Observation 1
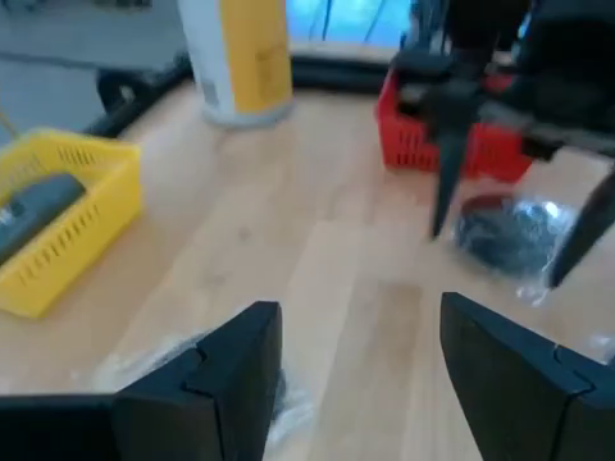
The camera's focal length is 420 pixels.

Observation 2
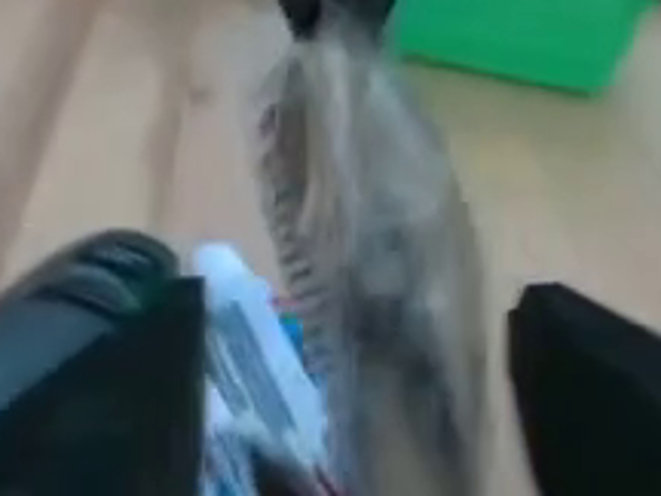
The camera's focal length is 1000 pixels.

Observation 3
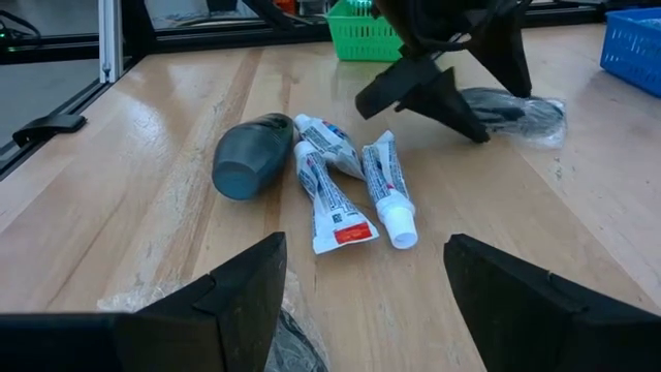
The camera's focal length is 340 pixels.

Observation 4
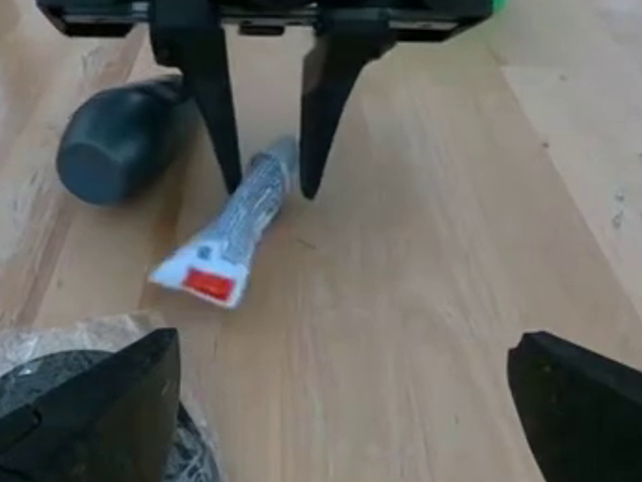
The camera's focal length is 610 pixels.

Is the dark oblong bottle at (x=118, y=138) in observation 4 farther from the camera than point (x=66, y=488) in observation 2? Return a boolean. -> true
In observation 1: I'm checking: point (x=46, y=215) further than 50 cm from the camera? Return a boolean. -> false
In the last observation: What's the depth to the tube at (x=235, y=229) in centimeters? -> 23.2 cm
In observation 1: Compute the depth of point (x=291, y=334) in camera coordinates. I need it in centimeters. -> 27.1 cm
